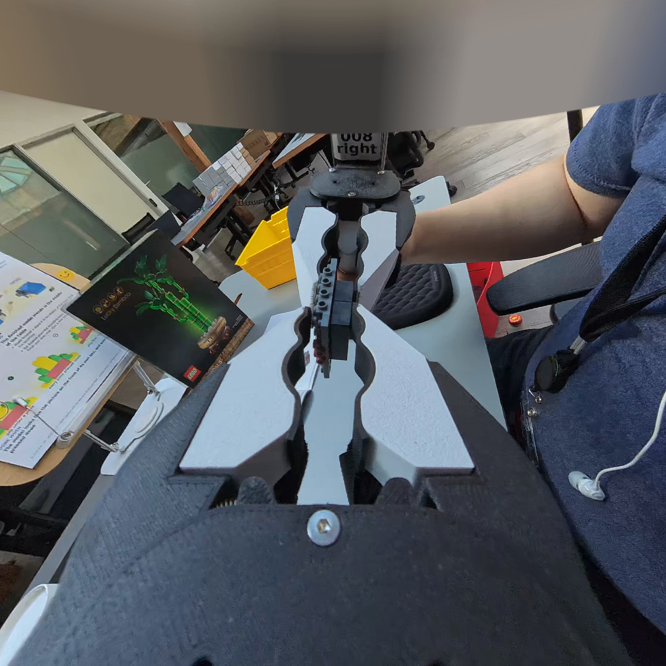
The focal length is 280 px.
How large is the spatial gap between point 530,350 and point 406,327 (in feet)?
0.555

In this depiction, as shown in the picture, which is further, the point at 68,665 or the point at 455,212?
the point at 455,212

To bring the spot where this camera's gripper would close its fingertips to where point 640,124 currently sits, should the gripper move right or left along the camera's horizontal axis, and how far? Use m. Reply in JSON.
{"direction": "right", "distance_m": 0.217}

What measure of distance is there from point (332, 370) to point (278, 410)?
1.138 ft

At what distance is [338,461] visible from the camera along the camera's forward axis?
0.324 metres

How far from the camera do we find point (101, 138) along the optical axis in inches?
175.41

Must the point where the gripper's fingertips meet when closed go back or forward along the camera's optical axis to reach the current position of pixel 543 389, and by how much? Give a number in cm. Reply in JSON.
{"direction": "forward", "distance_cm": 9.4}

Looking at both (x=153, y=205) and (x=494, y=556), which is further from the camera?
(x=153, y=205)

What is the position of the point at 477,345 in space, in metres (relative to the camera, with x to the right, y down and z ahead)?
(0.168, 0.015, 0.325)

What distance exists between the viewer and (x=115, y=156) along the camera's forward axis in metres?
4.430

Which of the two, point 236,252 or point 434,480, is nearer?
point 434,480

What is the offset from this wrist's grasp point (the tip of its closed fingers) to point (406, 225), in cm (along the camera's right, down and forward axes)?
(5.1, -6.0, 4.1)

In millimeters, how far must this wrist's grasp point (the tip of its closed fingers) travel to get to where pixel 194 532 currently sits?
117

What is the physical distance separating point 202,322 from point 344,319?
0.501 metres

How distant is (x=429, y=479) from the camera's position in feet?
0.202

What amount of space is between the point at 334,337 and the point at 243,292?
2.408 feet

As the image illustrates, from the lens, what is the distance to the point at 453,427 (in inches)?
2.85

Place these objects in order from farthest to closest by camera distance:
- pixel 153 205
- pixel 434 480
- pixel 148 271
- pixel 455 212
pixel 153 205 → pixel 148 271 → pixel 455 212 → pixel 434 480

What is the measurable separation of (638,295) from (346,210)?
19.9 centimetres

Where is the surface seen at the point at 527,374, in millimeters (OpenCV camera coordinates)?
(210, 45, 302)

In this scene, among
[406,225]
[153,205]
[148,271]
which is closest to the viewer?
[406,225]

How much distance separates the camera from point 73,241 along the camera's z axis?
12.491ft

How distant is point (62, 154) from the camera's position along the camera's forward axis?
3.925 m

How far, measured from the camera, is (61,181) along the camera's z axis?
383.9 centimetres

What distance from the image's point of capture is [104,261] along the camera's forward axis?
13.376 ft

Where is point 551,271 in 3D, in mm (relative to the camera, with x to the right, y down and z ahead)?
(342, -97, 438)

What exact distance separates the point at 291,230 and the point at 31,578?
2871 mm
